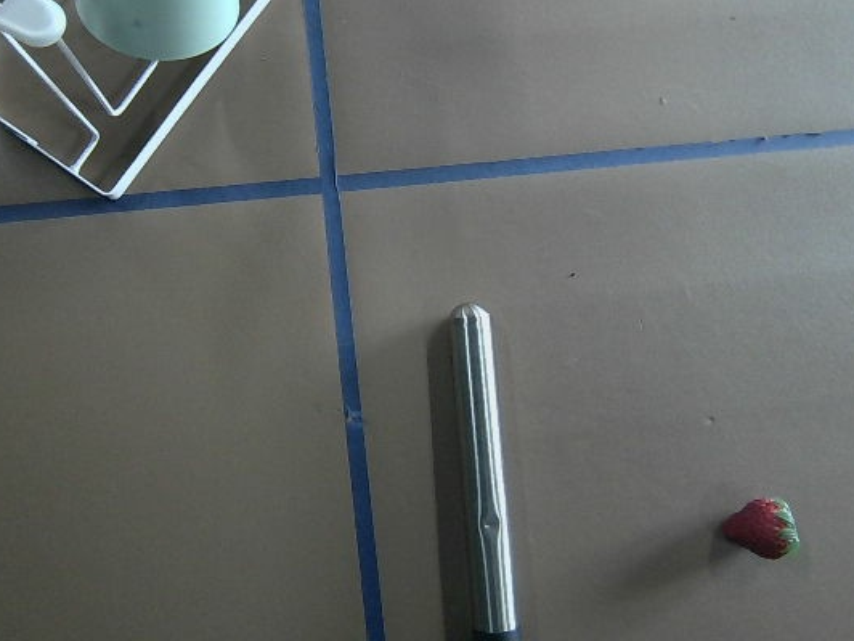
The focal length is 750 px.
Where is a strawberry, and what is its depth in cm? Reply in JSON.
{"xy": [763, 527], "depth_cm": 40.1}
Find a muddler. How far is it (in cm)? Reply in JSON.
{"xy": [480, 474], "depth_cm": 40.4}
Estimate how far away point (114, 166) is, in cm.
42.5
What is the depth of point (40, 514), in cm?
40.2
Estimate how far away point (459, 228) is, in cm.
43.4
